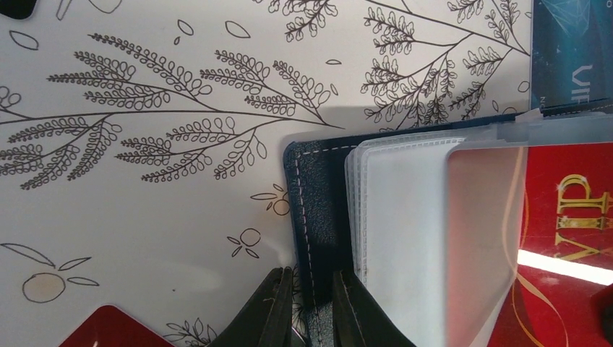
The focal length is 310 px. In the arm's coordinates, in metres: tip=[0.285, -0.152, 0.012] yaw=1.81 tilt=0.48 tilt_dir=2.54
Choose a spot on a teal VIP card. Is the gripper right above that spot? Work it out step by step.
Teal VIP card: pixel (571, 22)
Where the gripper would land: (311, 283)
Error right in the picture ≈ 0.114 m
Error up in the picture ≈ 0.088 m
Picture right, in the arm's axes = (cos(yaw), sin(yaw)) = (cos(1.81), sin(1.81)) = (-0.237, 0.972)
Picture up, in the arm's axes = (-sin(yaw), cos(yaw)) = (-0.972, -0.237)
Move = error right * picture right + error up * picture up = 0.114 * (-0.237, 0.972) + 0.088 * (-0.972, -0.237) = (-0.113, 0.090) m
New position = tip + move = (0.285, -0.152) + (-0.113, 0.090) = (0.172, -0.062) m
Distance to move = sqrt((-0.113)^2 + 0.090^2) = 0.144 m
Lined up (within 0.02 m)? 0.144 >= 0.02, so no
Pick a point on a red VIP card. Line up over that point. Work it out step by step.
Red VIP card: pixel (109, 329)
Where the gripper would land: (311, 283)
Error right in the picture ≈ -0.056 m
Error up in the picture ≈ -0.005 m
Picture right, in the arm's axes = (cos(yaw), sin(yaw)) = (cos(1.81), sin(1.81)) = (-0.237, 0.972)
Picture up, in the arm's axes = (-sin(yaw), cos(yaw)) = (-0.972, -0.237)
Move = error right * picture right + error up * picture up = -0.056 * (-0.237, 0.972) + (-0.005) * (-0.972, -0.237) = (0.018, -0.053) m
New position = tip + move = (0.285, -0.152) + (0.018, -0.053) = (0.303, -0.205) m
Distance to move = sqrt(0.018^2 + (-0.053)^2) = 0.056 m
Already lined up (within 0.02 m)? 0.056 >= 0.02, so no
